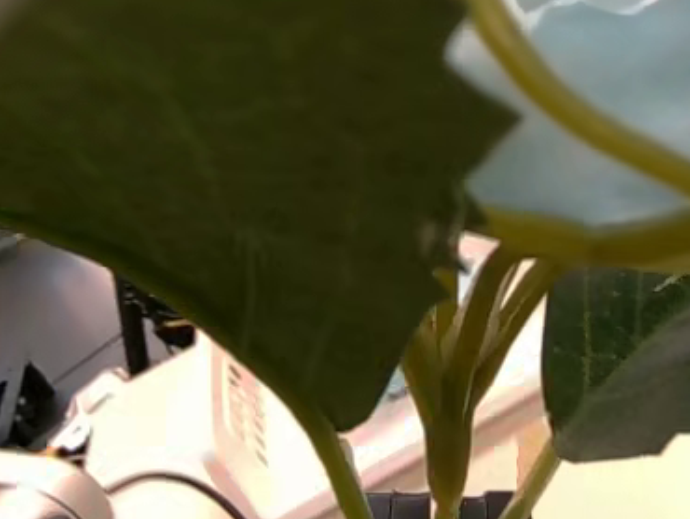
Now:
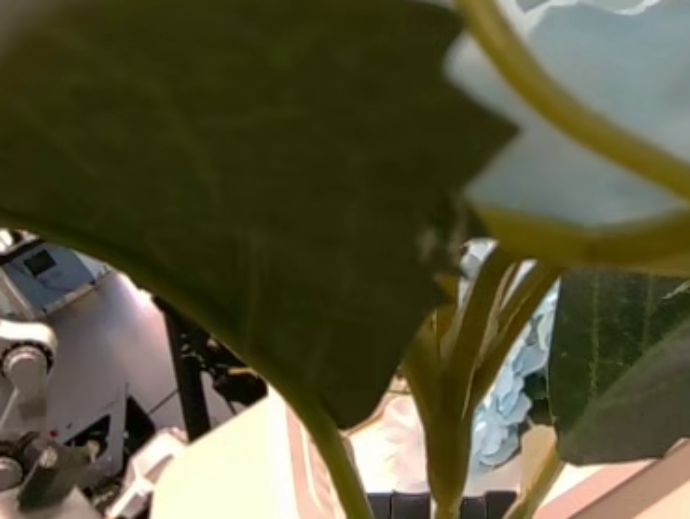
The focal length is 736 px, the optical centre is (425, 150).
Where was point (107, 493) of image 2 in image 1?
[51, 427]
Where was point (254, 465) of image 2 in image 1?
[187, 403]
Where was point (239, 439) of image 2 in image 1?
[175, 380]
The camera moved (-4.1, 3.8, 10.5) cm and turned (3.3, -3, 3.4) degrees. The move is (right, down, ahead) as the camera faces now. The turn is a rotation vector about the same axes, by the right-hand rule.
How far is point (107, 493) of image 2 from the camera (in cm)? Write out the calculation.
Match in image 1: (51, 427)
Lens distortion: small
With the camera's turn undone = (51, 427) rotated by (-3.3, 3, -3.4) degrees = (108, 490)
Shift in y = 490 - 493 = -3 px, too small to triangulate
Depth ≈ 205.5 cm
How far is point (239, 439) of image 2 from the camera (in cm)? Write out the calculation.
Match in image 1: (175, 380)
Lens distortion: small
With the camera's turn undone = (175, 380) rotated by (-3.3, 3, -3.4) degrees = (228, 437)
Shift in x = 228 - 239 = -11 px
Pixels from centre = 228 - 425 = -197 px
Depth = (focal length * move right - pixels from centre * move ahead) / shift = (736 * (-4.1) - (-197) * 10.5) / (-11) = (-3017.6 - (-2068.5)) / (-11) = -949.1 / (-11) = 86.3 cm
